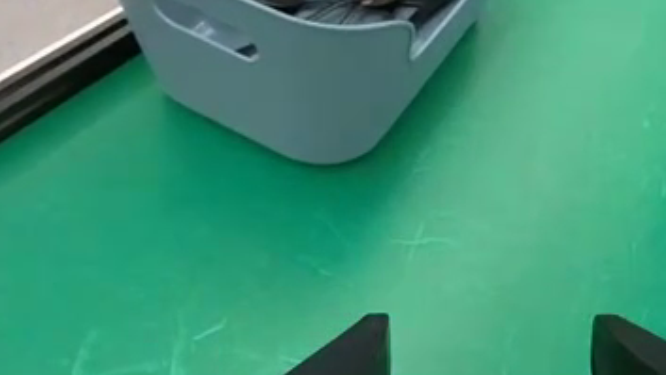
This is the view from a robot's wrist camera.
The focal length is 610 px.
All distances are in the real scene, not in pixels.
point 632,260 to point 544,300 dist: 6.8 cm
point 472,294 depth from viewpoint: 32.4 cm
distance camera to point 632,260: 34.1 cm
